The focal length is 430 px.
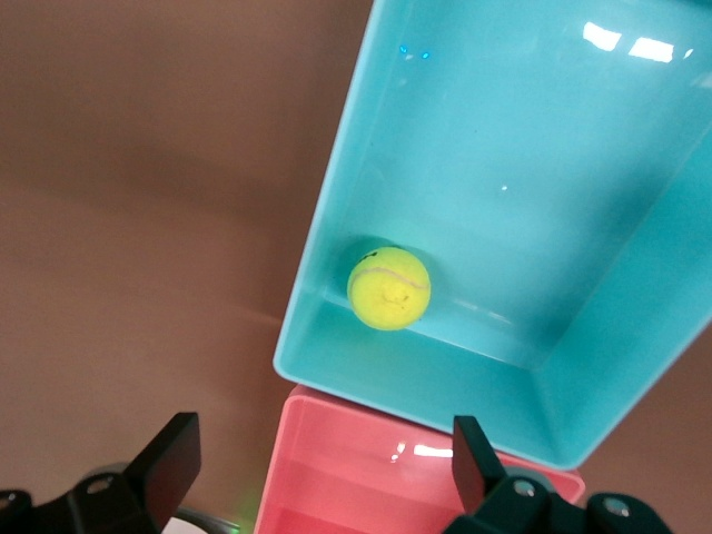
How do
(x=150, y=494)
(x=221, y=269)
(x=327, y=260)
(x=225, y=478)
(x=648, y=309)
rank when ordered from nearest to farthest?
(x=150, y=494), (x=648, y=309), (x=327, y=260), (x=221, y=269), (x=225, y=478)

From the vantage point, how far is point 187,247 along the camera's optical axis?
0.379 meters

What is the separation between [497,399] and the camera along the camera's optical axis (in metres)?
0.349

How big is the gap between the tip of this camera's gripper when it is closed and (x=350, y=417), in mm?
301

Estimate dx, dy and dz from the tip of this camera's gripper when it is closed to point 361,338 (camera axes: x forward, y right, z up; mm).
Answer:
(195, 13, 1)

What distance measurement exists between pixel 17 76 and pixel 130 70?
0.095 metres

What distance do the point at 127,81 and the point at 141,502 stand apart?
1.014ft

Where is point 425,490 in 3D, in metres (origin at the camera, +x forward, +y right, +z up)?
(0.489, 0.076, -0.253)

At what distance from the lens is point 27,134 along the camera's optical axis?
349 mm

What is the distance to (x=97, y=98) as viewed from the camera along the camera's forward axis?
0.326m

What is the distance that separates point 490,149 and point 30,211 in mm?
400

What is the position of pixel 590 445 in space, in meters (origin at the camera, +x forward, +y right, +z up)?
(0.304, 0.165, -0.126)

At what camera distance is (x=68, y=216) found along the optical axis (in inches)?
15.06

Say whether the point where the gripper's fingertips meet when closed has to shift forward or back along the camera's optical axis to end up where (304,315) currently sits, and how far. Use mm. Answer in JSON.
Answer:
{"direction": "forward", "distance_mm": 172}

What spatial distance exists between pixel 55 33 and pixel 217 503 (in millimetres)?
551

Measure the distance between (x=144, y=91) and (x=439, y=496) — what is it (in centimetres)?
49.8

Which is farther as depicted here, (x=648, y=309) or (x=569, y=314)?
(x=569, y=314)

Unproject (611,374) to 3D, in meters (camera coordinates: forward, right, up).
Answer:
(0.303, 0.179, -0.075)

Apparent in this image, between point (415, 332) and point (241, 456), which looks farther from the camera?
point (241, 456)

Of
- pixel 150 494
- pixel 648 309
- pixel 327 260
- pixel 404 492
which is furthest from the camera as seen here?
pixel 404 492

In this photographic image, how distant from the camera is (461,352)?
384 mm

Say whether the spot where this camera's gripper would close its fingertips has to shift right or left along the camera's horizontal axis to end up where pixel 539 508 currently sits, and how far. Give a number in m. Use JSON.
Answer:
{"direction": "right", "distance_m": 0.052}

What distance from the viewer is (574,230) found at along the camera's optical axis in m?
0.323

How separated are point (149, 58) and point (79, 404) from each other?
1.370 feet

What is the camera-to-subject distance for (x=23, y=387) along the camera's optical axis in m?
0.511

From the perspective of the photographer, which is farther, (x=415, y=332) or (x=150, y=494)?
(x=415, y=332)

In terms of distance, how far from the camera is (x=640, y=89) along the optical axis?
272 mm
